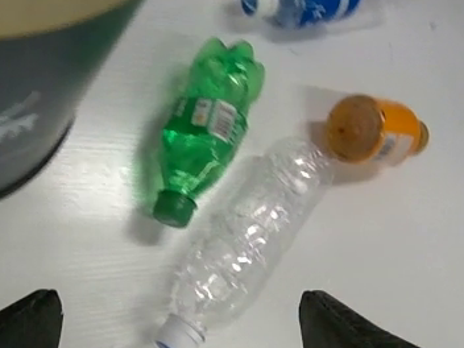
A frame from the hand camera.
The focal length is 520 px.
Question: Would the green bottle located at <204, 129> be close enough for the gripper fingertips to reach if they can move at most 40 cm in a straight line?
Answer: yes

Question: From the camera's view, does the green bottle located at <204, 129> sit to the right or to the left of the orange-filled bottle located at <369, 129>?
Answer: left

